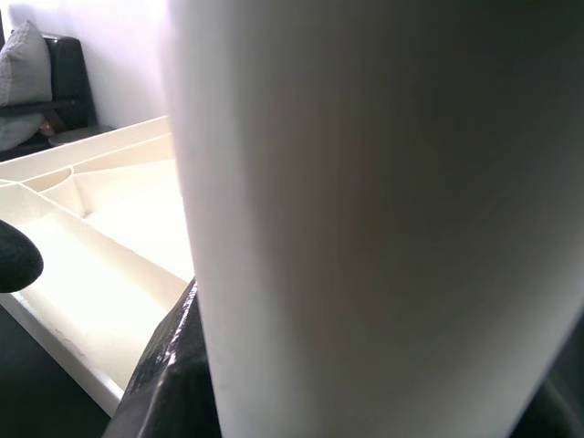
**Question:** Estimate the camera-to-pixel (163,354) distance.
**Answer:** Approx. 63 mm

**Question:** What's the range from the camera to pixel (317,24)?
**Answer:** Approx. 41 mm

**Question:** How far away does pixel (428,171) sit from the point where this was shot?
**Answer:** Approx. 44 mm

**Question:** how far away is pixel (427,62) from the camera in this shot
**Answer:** Approx. 41 mm

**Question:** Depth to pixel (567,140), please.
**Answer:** Approx. 45 mm

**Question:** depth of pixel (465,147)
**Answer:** Approx. 43 mm

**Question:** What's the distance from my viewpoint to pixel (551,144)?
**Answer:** Approx. 45 mm

